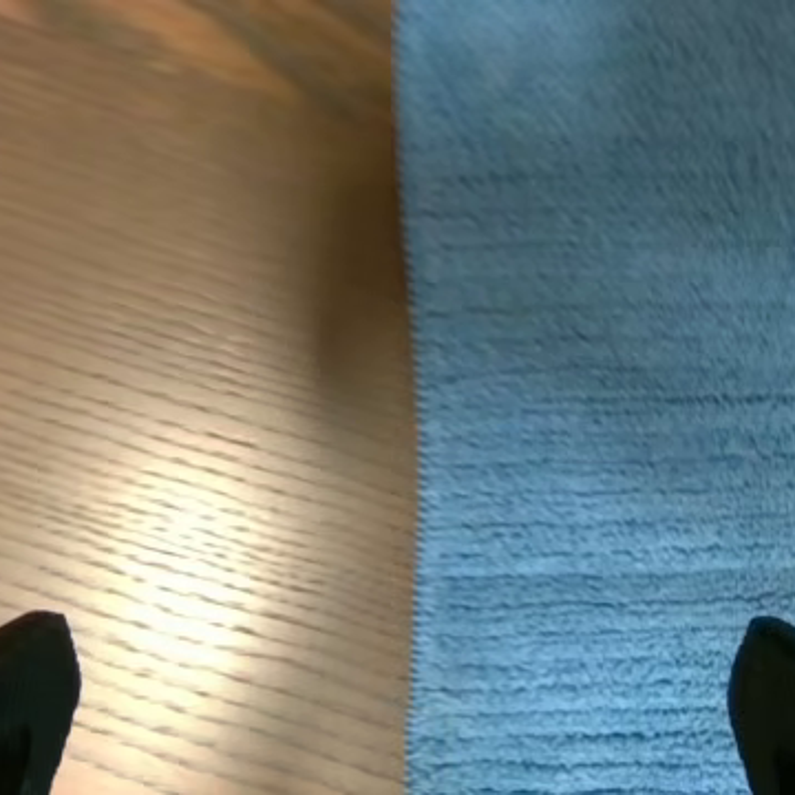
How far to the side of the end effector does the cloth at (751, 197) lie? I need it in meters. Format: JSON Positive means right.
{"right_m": 0.082}

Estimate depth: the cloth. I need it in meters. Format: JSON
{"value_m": 0.163}

